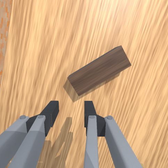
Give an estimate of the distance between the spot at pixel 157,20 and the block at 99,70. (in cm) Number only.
14.4
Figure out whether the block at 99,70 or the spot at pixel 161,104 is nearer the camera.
block at 99,70
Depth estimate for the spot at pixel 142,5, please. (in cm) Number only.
21.6
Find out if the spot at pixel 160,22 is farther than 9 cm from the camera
Yes
